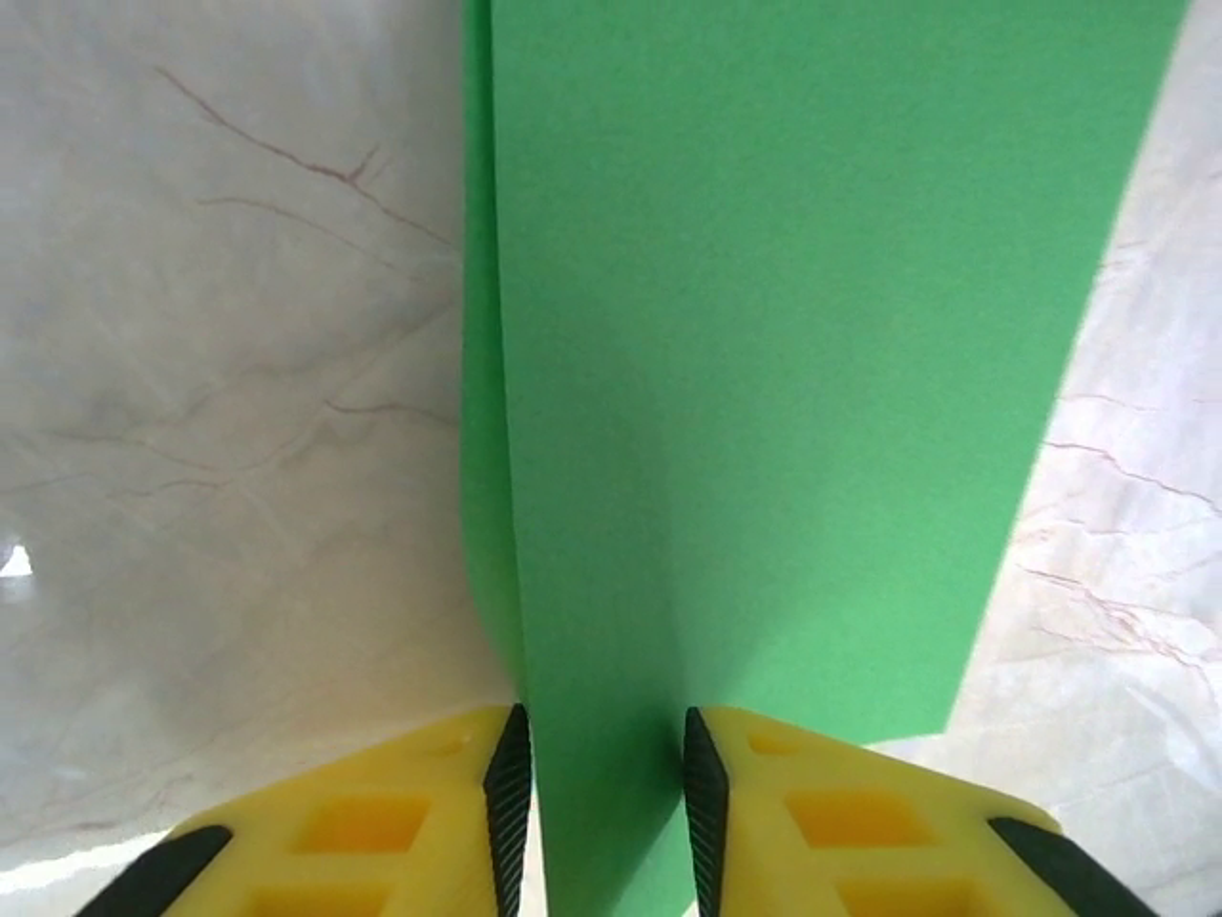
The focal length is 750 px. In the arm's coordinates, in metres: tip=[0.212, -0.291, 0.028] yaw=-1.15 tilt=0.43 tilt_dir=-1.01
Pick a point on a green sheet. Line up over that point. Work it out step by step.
Green sheet: pixel (791, 234)
Spot straight below the gripper: (587, 715)
Error right in the image ≈ 0.027 m
Error up in the image ≈ 0.059 m
Image right, in the arm's axes = (cos(yaw), sin(yaw)) = (cos(-1.15), sin(-1.15)) = (0.408, -0.913)
Image up, in the arm's axes = (-sin(yaw), cos(yaw)) = (0.913, 0.408)
Move = error right * image right + error up * image up = 0.027 * (0.408, -0.913) + 0.059 * (0.913, 0.408) = (0.065, -0.001) m
Target = tip + move = (0.212, -0.291) + (0.065, -0.001) = (0.277, -0.292) m
Length of the move = sqrt(0.065^2 + (-0.001)^2) = 0.065 m
Already lined up (within 0.02 m)? 0.065 >= 0.02, so no
